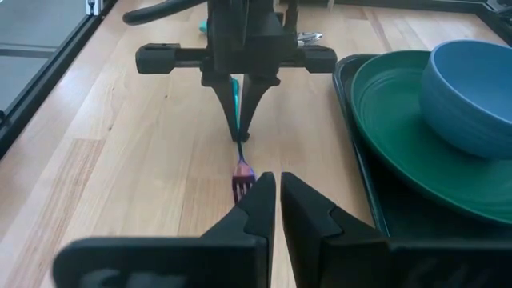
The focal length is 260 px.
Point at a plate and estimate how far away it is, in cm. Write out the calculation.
Position in the image: (465, 181)
Opposite edges: (370, 60), (491, 220)
Apparent size = √((491 − 370)² + (220 − 60)²) = 201 px
Physical size ≈ 21.3 cm
Depth = focal length × physical size ÷ apparent size = 260 × 21.3 ÷ 201 = 27.6 cm
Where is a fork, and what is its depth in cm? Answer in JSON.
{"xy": [244, 177], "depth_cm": 25.8}
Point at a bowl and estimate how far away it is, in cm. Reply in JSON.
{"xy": [466, 77], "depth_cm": 30.7}
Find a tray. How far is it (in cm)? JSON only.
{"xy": [410, 216], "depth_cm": 24.1}
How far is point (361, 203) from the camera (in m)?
0.250
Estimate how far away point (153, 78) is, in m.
0.341
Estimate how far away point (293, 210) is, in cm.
8.5
